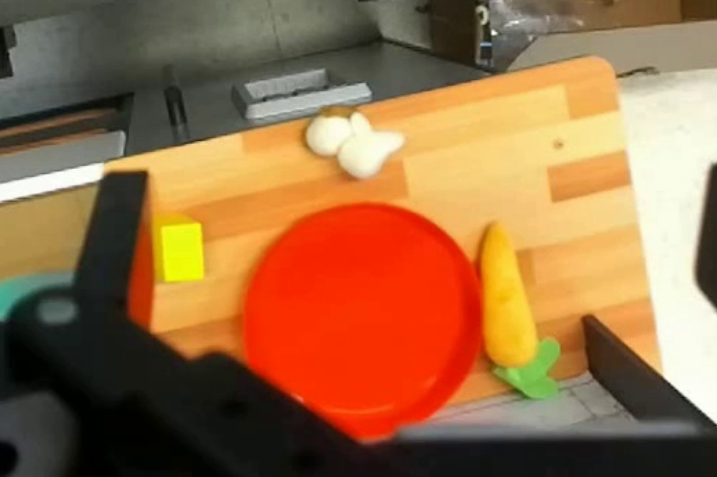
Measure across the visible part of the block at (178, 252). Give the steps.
Physical span ≈ 4.9 cm
Endpoints: (176, 215), (180, 281)
Apparent span = √((180 - 176)² + (281 - 215)²) = 66 px
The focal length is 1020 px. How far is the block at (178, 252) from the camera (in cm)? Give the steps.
Depth = focal length × physical span / apparent span = 1020 × 4.9 / 66 = 75.7 cm
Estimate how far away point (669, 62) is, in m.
1.08
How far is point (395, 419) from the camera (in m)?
0.79
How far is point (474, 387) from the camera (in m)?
0.81
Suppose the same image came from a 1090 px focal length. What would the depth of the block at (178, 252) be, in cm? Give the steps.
Depth = focal length × physical span / apparent span = 1090 × 4.9 / 66 = 80.9 cm
